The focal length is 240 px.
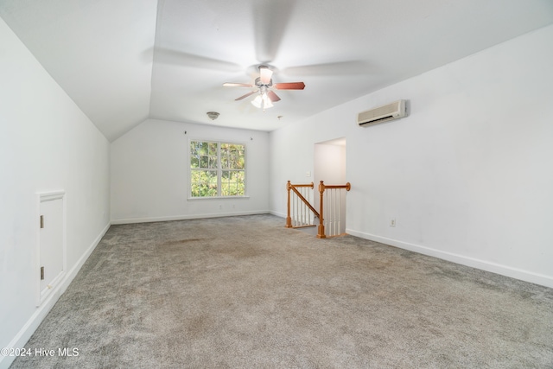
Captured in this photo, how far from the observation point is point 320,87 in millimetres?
3967

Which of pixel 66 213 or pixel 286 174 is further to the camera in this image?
pixel 286 174

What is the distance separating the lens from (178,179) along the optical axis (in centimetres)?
638

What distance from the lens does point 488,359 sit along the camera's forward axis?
1392 millimetres

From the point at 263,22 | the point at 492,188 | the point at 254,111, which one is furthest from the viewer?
the point at 254,111

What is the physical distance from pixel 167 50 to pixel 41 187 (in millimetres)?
1946

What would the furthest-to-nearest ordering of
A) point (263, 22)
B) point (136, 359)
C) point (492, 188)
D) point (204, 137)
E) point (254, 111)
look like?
point (204, 137) → point (254, 111) → point (492, 188) → point (263, 22) → point (136, 359)

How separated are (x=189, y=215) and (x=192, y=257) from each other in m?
3.44

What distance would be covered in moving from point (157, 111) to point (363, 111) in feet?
14.3

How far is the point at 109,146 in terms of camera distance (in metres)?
5.37

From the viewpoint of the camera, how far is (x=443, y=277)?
2584 millimetres

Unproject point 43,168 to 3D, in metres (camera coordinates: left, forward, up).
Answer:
(1.82, 1.86, 0.12)

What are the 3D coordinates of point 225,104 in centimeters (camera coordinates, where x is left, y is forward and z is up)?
(102, 480, 162)

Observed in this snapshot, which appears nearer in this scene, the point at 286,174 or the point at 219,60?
the point at 219,60

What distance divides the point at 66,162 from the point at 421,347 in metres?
3.39

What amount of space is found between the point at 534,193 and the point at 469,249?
2.98ft

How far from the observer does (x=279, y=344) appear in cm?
151

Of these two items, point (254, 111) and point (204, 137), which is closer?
point (254, 111)

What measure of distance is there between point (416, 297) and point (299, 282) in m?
1.07

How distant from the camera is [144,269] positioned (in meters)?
2.82

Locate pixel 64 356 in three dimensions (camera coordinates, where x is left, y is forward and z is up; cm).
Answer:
(125, 141, -102)

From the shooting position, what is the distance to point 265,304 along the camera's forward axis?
2008mm

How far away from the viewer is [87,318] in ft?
5.93
